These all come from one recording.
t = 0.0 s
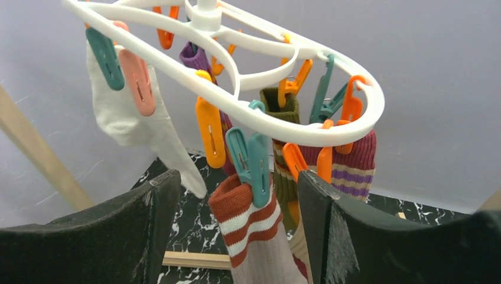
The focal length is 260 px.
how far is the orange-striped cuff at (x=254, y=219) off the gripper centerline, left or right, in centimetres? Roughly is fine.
1cm right
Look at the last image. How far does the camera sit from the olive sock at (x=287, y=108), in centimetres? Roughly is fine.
25cm
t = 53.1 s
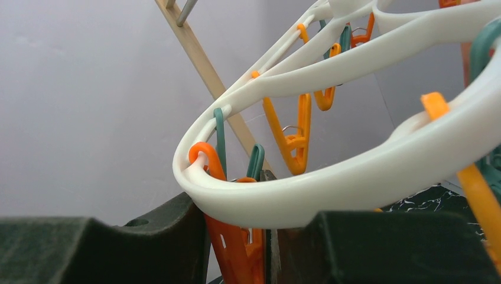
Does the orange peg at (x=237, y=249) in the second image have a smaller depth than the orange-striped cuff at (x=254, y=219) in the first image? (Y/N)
Y
